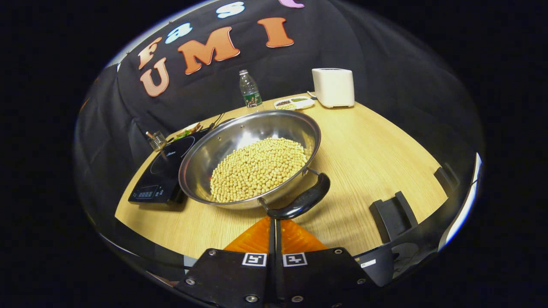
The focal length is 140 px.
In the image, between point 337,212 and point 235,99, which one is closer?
point 337,212

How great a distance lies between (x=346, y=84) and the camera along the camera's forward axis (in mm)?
368

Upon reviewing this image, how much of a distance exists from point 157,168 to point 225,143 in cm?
27.0

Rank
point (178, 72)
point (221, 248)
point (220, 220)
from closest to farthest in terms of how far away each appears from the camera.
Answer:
point (221, 248) → point (220, 220) → point (178, 72)

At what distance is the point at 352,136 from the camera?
29.2cm

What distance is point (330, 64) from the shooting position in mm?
646

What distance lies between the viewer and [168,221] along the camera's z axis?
0.201m

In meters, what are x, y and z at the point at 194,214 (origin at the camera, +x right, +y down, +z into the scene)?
(-0.153, 0.131, 0.210)

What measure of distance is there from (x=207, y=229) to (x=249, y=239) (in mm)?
144

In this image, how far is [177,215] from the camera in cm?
21.3

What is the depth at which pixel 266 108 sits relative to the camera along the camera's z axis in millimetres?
644

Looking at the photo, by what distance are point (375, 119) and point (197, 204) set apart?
0.532 metres

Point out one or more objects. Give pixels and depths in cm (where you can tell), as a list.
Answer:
- water bottle (250, 90)
- divided dish (293, 103): 54.9 cm
- wooden table (364, 149): 24.4 cm
- white toaster (333, 86): 38.8 cm
- steel pot (222, 141): 32.8 cm
- black induction cooktop (163, 171): 29.3 cm

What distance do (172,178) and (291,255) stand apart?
0.311m

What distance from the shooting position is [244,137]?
0.342 meters

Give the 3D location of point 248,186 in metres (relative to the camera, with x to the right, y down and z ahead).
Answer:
(-0.043, 0.061, 0.225)

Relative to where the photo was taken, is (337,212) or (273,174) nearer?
(337,212)

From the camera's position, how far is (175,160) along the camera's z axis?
325 millimetres
